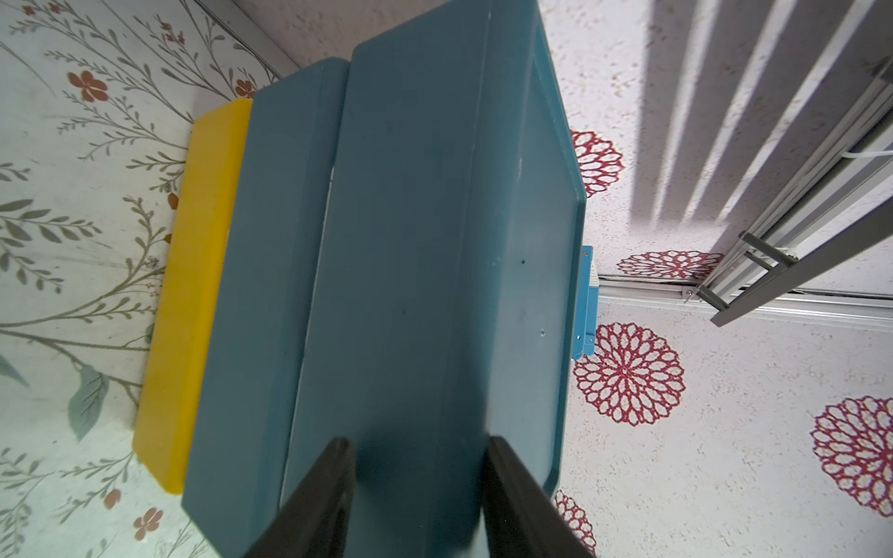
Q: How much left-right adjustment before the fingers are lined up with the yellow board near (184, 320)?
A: Left: 12.7 centimetres
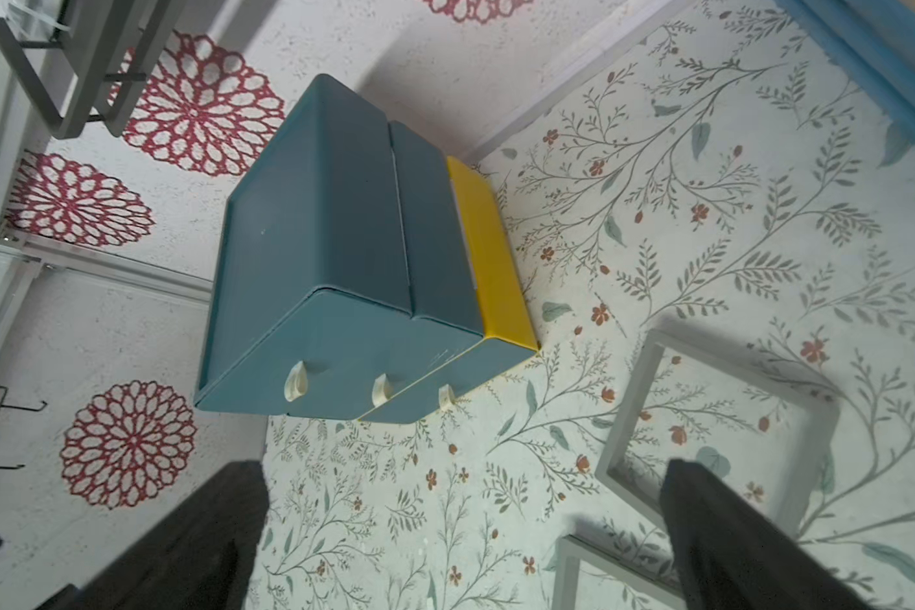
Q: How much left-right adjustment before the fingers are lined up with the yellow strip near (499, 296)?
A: Right: 3.1 centimetres
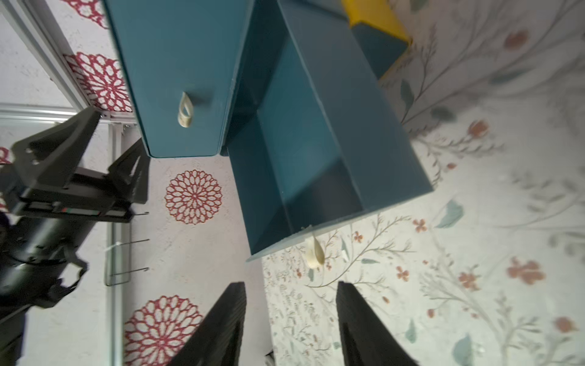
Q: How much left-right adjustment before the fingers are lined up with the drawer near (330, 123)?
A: Right: 1.8 centimetres
